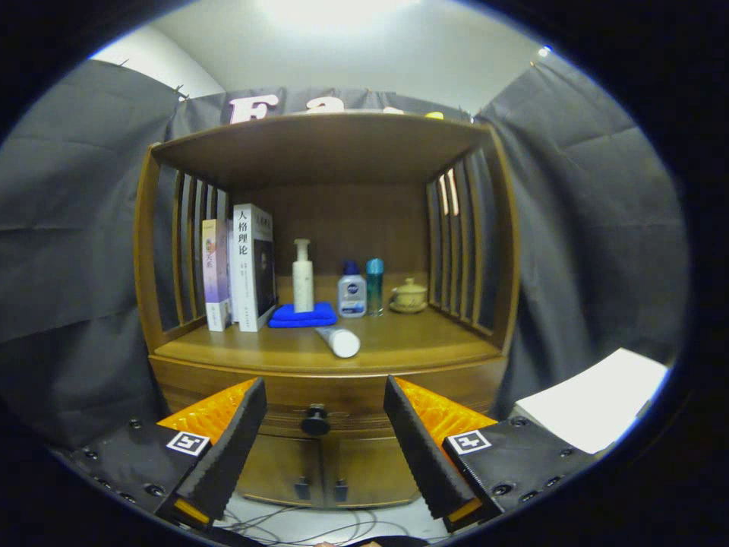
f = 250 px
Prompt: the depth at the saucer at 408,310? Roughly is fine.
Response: ~554 mm

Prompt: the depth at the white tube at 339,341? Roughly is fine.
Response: ~318 mm

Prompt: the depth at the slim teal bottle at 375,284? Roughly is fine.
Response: ~547 mm

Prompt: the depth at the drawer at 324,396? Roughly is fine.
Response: ~270 mm

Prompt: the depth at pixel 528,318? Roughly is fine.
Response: ~842 mm

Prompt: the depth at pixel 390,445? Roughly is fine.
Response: ~269 mm

